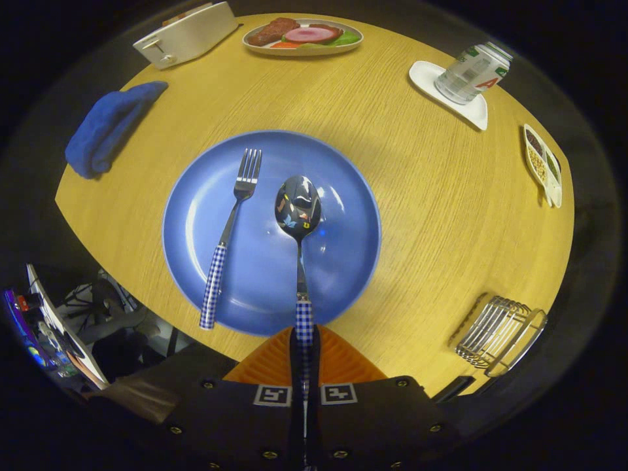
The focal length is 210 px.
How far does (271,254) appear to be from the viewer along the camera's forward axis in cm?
19.7

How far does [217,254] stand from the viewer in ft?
0.566

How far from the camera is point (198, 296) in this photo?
0.576 feet

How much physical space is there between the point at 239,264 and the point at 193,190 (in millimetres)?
98

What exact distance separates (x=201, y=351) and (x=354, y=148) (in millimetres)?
575

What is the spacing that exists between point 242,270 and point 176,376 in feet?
1.130

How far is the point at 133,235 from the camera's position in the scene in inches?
7.93

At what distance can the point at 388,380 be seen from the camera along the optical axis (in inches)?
2.52

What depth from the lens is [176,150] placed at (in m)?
0.205

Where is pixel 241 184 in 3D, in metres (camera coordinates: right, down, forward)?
(-0.069, -0.056, 0.193)

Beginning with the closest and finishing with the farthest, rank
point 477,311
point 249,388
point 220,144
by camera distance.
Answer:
point 249,388 → point 220,144 → point 477,311

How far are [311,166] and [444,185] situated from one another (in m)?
0.151

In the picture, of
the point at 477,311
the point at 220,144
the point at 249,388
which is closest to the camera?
the point at 249,388

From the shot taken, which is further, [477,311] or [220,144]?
[477,311]

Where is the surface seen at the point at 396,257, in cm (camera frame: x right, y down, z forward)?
(8.4, 2.5, 20.7)

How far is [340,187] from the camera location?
19.3 cm

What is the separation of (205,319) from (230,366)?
34.4 centimetres

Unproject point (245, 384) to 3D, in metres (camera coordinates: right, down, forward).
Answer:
(-0.027, 0.067, 0.062)

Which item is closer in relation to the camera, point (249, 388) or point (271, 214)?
point (249, 388)

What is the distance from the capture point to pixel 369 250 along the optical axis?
182 millimetres

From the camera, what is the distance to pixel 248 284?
19.4 centimetres

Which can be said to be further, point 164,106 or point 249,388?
point 164,106

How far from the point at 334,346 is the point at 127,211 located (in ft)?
0.972
